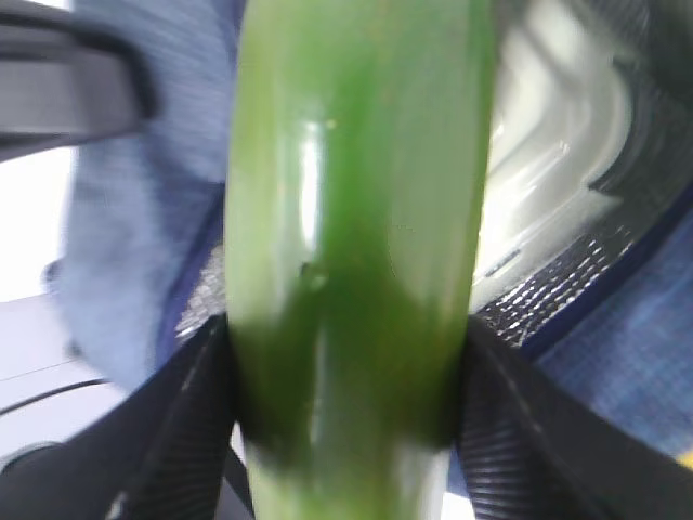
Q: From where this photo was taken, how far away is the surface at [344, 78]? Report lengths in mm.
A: 77 mm
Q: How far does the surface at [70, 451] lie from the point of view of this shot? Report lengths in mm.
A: 70 mm
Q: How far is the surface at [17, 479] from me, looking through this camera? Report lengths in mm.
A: 64 mm
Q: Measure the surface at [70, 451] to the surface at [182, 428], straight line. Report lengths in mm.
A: 15 mm
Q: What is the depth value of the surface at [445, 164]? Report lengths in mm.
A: 84 mm
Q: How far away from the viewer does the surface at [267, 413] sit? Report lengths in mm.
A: 96 mm
